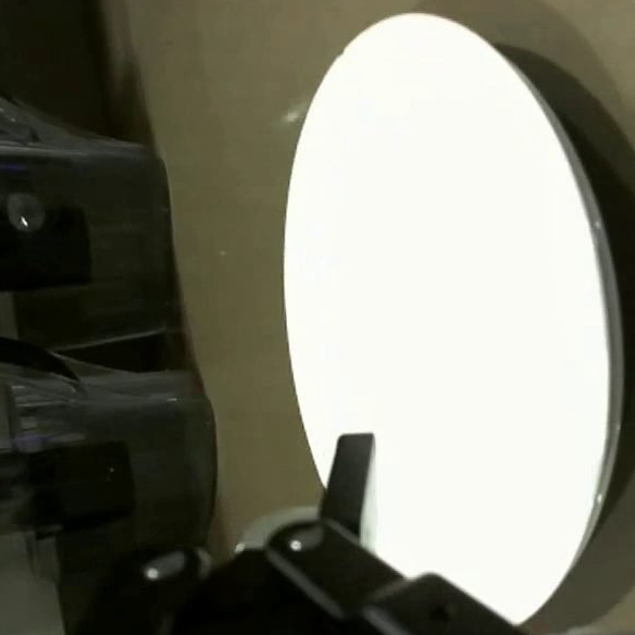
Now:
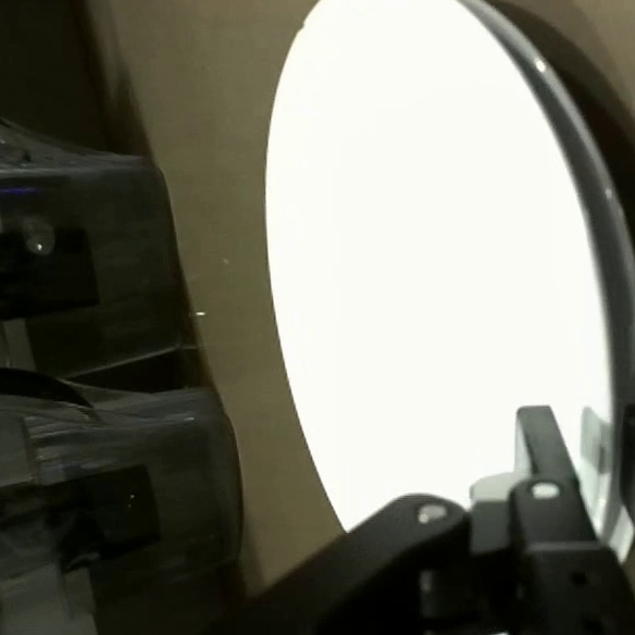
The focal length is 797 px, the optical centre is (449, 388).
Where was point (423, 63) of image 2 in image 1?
[437, 99]
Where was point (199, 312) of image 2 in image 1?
[188, 299]
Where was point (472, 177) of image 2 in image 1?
[471, 201]
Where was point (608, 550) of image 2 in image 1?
on the gripper
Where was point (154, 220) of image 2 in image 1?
[151, 206]
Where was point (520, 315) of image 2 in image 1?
[504, 325]
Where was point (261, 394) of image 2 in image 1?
[245, 381]
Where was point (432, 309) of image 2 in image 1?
[424, 313]
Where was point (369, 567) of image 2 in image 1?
on the gripper
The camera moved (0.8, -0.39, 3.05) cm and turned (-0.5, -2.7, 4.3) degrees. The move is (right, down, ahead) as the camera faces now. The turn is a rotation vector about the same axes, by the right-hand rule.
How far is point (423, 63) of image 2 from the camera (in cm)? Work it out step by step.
In image 1: (437, 99)
Lens distortion: small
With the camera's turn undone = (437, 99) rotated by (0.5, 2.7, -4.3) degrees = (453, 91)
Shift in x = 453 - 423 = 30 px
Pixels from centre = 453 - 449 = 4 px
Depth = (focal length · move right - pixels from centre · move ahead) / shift = (797 · 0.8 - 4 · 3.05) / 30 = (637.6 - 12.2) / 30 = 625.4 / 30 = 20.8 cm
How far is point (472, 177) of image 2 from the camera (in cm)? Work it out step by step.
In image 1: (471, 201)
Lens distortion: small
With the camera's turn undone = (471, 201) rotated by (0.5, 2.7, -4.3) degrees = (494, 191)
Shift in x = 494 - 472 = 22 px
Pixels from centre = 494 - 449 = 45 px
Depth = (focal length · move right - pixels from centre · move ahead) / shift = (797 · 0.8 - 45 · 3.05) / 22 = (637.6 - 137.25) / 22 = 500.35 / 22 = 22.7 cm
